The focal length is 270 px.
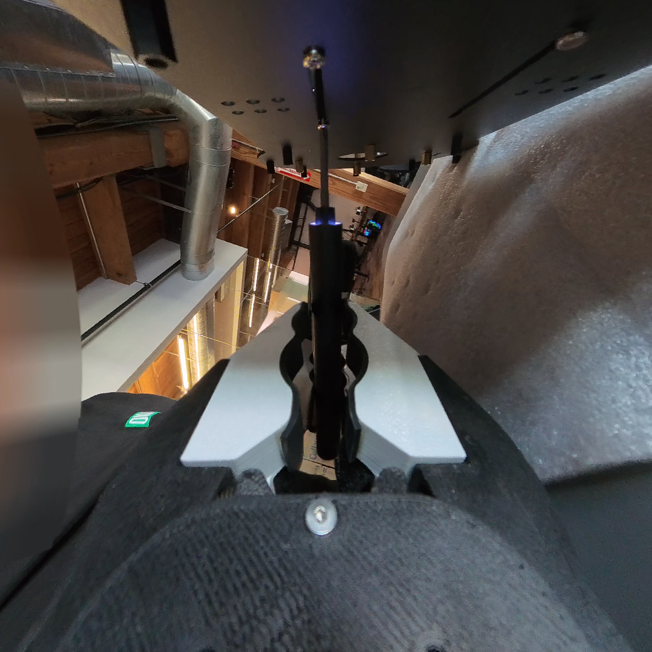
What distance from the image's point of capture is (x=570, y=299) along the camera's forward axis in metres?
0.078

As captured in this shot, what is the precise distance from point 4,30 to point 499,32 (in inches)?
85.03

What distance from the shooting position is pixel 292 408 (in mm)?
76

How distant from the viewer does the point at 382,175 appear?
3.951 metres

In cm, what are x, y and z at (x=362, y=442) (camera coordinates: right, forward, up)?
(0.9, 7.1, -3.0)

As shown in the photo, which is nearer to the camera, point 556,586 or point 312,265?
point 556,586

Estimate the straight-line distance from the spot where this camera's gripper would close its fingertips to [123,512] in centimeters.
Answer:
11.7

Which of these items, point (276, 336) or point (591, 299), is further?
point (276, 336)

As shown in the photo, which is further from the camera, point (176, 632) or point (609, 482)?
point (609, 482)

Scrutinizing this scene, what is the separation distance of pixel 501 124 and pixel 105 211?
3.324 metres

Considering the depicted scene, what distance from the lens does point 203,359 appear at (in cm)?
441.5

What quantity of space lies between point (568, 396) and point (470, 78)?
0.304 ft

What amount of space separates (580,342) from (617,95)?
0.081m

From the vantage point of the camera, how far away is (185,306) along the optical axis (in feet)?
10.055

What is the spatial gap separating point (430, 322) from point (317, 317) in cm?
7.3

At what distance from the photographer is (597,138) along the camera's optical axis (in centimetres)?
8.7

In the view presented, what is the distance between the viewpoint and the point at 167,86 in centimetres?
216.5

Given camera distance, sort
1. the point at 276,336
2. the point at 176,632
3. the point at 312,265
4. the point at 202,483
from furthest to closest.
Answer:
1. the point at 312,265
2. the point at 276,336
3. the point at 202,483
4. the point at 176,632

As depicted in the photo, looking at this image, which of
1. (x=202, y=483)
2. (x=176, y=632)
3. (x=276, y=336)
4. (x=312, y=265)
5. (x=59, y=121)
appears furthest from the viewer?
(x=59, y=121)

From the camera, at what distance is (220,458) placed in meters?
0.064

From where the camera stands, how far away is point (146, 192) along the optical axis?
322.5cm

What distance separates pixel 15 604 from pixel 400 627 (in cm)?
25.2

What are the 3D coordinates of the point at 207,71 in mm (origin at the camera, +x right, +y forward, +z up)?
(-29, 68, 63)

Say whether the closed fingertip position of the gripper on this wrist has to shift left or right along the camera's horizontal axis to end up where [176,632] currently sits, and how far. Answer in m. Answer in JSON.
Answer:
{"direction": "left", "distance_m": 0.019}

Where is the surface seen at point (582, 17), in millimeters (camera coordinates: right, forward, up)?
(51, 54, 61)

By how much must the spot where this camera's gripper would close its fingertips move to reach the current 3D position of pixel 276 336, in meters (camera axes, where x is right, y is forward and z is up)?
(-0.017, -0.048, -0.017)

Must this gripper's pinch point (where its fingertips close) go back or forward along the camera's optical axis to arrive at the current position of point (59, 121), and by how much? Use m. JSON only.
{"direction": "forward", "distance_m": 1.623}
